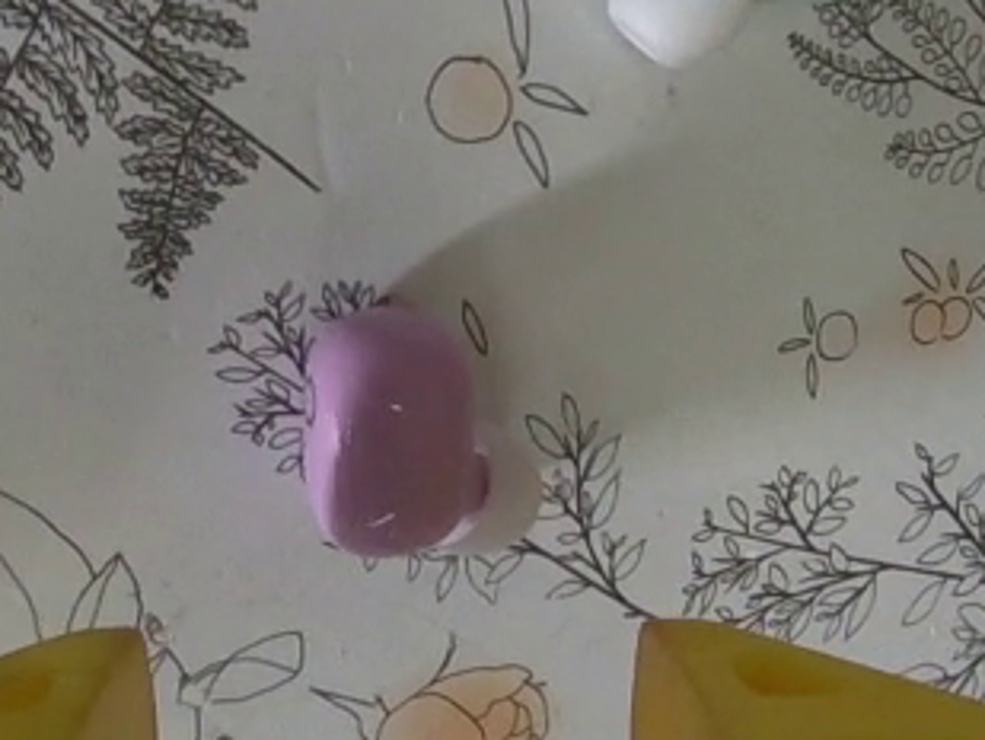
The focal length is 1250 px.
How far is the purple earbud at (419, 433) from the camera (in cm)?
11.0
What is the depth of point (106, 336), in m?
0.105
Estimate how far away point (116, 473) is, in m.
0.108
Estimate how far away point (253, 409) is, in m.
0.111
